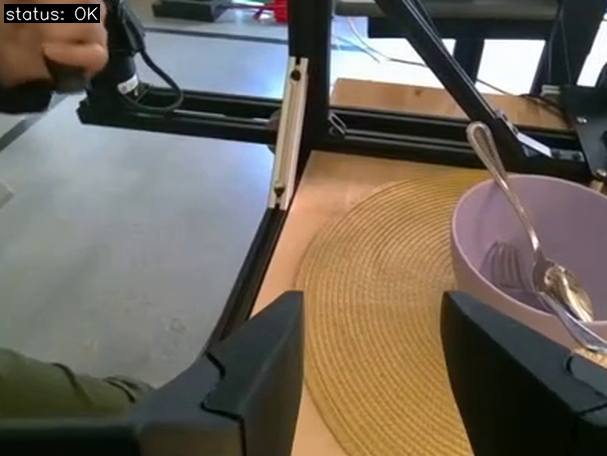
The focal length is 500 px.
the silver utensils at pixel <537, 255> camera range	391 mm.
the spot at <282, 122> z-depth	490 mm.
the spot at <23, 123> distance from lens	2187 mm.
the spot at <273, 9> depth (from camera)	3229 mm.
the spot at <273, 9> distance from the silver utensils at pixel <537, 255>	3206 mm.
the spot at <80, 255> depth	1581 mm.
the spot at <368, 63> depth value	2256 mm.
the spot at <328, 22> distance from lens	466 mm.
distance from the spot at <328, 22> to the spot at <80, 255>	1355 mm.
